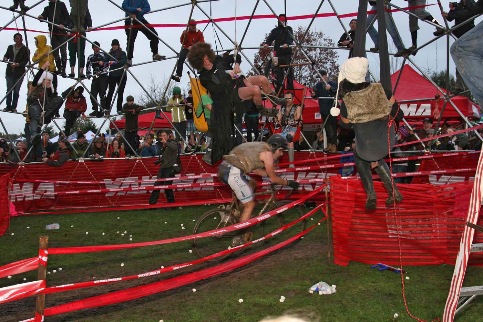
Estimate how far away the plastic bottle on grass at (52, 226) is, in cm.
906.2
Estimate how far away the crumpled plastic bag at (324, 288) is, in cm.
518.4
